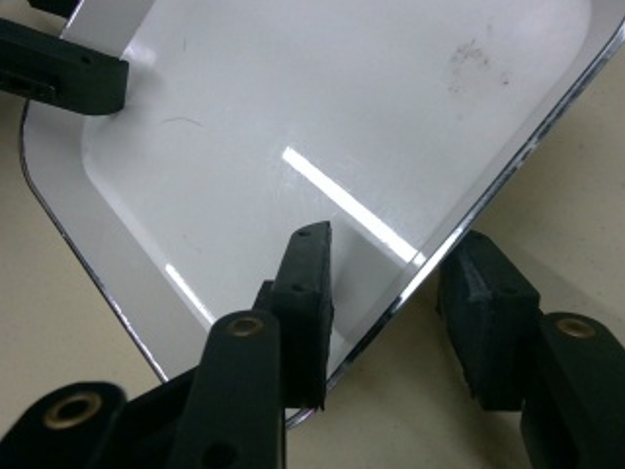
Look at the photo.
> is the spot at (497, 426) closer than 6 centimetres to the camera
no
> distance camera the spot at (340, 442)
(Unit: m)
0.109 metres
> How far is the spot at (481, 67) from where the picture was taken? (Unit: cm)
9.1 centimetres
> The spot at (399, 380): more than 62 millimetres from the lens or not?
yes
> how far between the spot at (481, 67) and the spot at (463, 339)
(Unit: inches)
2.3 inches
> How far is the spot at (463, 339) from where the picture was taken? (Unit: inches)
3.0 inches
